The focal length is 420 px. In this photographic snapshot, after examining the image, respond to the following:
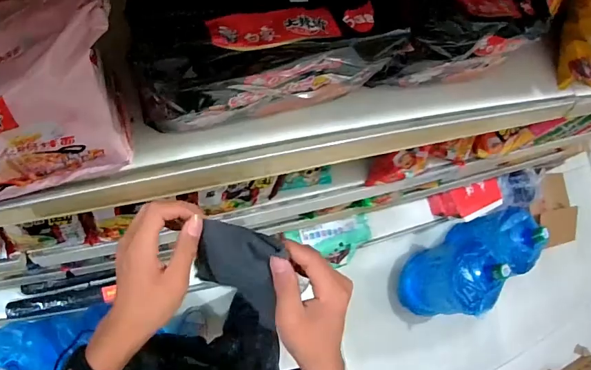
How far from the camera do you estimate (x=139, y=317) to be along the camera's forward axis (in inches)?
13.27

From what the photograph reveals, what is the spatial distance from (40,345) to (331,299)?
81.2 cm

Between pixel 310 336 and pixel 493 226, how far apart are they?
1.060m

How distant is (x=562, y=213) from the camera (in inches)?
56.48

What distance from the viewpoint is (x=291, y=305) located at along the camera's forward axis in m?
0.364

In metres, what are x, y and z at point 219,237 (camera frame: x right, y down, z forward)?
(-0.066, 0.046, 0.366)

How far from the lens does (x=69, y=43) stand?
0.678ft

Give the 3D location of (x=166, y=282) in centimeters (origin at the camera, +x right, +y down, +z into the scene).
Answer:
(-10.9, 8.4, 34.4)

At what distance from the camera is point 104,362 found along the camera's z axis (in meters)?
0.328

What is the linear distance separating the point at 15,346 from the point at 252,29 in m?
0.952

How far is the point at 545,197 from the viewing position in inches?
56.72

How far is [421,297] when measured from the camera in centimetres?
129.6

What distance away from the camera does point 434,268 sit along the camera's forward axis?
126.5 cm

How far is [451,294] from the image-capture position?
120.2 centimetres

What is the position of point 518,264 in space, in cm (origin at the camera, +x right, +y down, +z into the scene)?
(71.1, 24.5, 118.3)
